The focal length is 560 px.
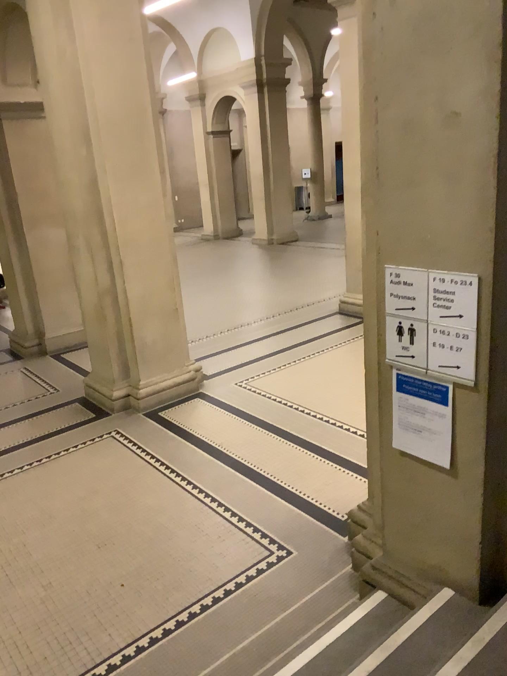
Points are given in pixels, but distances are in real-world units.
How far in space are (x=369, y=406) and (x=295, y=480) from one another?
65.6 inches

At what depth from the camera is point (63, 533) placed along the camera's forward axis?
3.78m

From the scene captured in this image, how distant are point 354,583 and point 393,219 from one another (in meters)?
2.01

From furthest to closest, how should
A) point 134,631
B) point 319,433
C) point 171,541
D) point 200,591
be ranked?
point 319,433 → point 171,541 → point 200,591 → point 134,631

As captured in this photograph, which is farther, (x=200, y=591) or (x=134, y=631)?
(x=200, y=591)

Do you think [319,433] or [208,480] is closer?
[208,480]

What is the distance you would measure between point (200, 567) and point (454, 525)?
5.20ft

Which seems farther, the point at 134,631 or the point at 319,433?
the point at 319,433

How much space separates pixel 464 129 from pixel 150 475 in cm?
343

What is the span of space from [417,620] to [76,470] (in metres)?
3.02

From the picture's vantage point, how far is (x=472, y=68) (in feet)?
6.33

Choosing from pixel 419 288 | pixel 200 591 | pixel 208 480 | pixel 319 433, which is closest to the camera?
pixel 419 288

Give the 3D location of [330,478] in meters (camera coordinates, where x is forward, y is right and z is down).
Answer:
(4.20, 0.58, 1.11)

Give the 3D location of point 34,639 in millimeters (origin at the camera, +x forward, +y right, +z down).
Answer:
(2930, -1142, 1616)

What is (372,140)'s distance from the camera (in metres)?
2.37

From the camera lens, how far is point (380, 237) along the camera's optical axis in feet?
7.94

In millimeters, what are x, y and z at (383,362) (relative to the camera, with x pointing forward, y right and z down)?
(2605, 608, 145)

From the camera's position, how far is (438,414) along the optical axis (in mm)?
2414

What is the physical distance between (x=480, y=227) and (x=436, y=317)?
0.41 m

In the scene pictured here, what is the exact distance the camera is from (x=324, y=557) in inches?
133

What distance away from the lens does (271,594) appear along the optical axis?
3105 millimetres

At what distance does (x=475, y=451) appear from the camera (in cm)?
231

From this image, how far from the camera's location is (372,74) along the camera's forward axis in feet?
7.52
